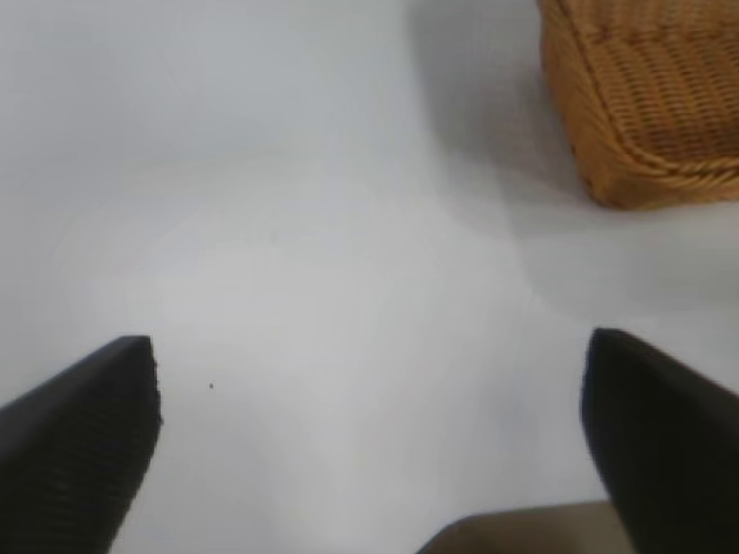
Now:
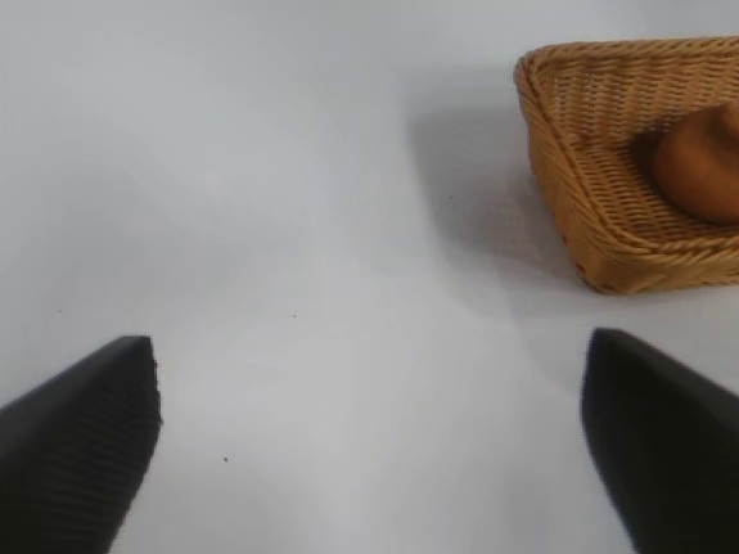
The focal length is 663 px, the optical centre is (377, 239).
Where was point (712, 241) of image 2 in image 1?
[736, 160]
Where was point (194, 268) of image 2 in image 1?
[171, 178]
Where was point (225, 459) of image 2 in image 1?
[210, 386]
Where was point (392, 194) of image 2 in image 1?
[387, 94]
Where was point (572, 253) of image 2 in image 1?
[581, 166]
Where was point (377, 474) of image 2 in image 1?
[366, 401]
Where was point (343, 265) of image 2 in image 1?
[333, 176]
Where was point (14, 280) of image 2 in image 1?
out of view
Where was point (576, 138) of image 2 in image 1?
[594, 29]
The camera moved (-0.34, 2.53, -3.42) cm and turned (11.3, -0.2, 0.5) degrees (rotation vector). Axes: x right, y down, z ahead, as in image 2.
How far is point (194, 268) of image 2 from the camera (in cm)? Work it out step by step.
In image 1: (171, 178)
Lens distortion: small
With the camera's turn undone = (171, 178) rotated by (-11.3, 0.2, -0.5) degrees = (173, 311)
Parallax in y = 311 − 268 = 43 px
Pixels from centre = 311 − 239 = 72 px
Depth = (focal length × move down − pixels from centre × move ahead) / parallax = (663 × 2.53 − 72 × (-3.42)) / 43 = (1677.39 − (-246.24)) / 43 = 1923.63 / 43 = 44.7 cm
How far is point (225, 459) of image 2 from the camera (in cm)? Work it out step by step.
In image 1: (210, 386)
Lens distortion: small
With the camera's turn undone = (210, 386) rotated by (-11.3, 0.2, -0.5) degrees = (203, 533)
Parallax in y = 533 − 459 = 74 px
Pixels from centre = 533 − 239 = 294 px
Depth = (focal length × move down − pixels from centre × move ahead) / parallax = (663 × 2.53 − 294 × (-3.42)) / 74 = (1677.39 − (-1005.48)) / 74 = 2682.87 / 74 = 36.3 cm
